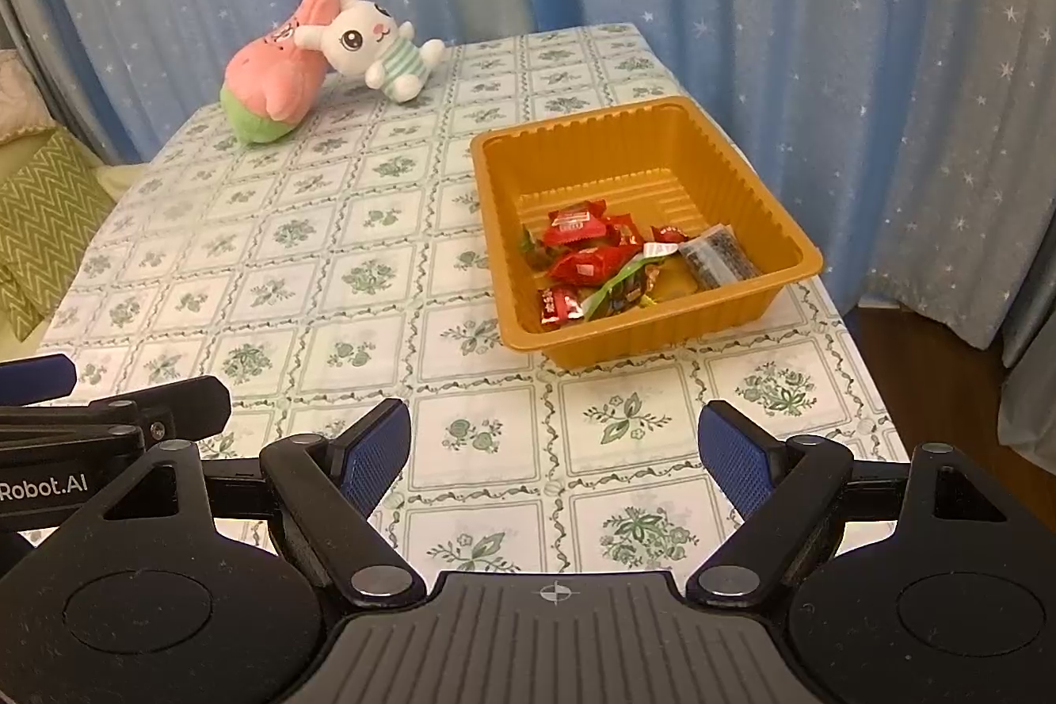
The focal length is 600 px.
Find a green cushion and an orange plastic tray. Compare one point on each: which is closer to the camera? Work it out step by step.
Green cushion: at (43, 229), depth: about 102.6 cm
Orange plastic tray: at (655, 161), depth: about 57.8 cm
Comparison: 57.8 < 102.6
Answer: orange plastic tray
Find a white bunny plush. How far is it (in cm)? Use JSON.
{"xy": [360, 43], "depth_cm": 71.1}
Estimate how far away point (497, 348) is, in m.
0.437
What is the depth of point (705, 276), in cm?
43.7
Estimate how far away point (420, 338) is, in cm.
45.2
